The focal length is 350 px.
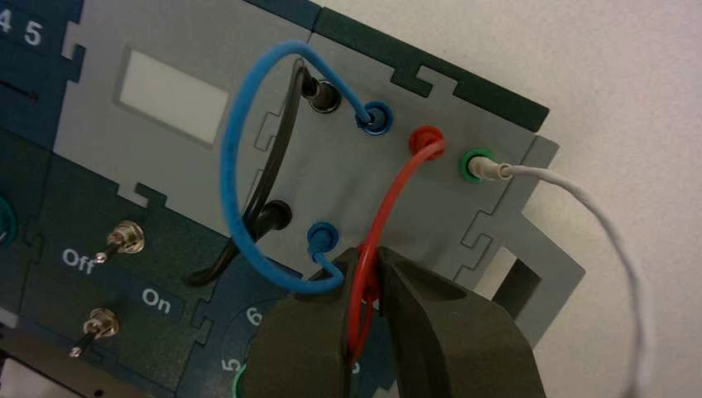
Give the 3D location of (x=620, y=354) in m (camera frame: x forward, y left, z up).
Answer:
(0.236, -0.184, -0.104)

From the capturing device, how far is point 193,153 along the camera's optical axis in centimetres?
15.8

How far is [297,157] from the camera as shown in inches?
5.97

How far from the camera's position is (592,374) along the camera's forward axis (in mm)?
241

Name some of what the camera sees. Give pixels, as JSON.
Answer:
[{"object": "red wire", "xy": [387, 208]}, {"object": "blue wire", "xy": [229, 166]}, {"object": "red socket plug", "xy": [425, 141]}, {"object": "black wire", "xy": [272, 168]}, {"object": "white wire", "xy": [599, 212]}]

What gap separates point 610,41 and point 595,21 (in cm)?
1.4

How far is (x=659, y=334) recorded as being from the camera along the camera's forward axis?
230 millimetres

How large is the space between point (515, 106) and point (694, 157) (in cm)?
15.6

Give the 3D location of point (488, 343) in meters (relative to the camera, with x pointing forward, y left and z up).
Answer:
(0.068, -0.027, -0.028)

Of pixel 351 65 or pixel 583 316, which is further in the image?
pixel 583 316

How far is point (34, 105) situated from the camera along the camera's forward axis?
6.43 inches

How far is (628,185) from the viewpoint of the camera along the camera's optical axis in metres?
0.21

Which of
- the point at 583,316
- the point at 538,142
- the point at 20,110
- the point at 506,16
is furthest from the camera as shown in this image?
the point at 583,316

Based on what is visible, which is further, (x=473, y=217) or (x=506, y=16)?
(x=506, y=16)

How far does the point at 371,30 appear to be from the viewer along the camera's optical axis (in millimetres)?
137

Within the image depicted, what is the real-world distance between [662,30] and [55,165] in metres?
0.33

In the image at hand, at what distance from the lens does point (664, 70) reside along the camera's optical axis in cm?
19.9

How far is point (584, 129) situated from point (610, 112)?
0.054 feet
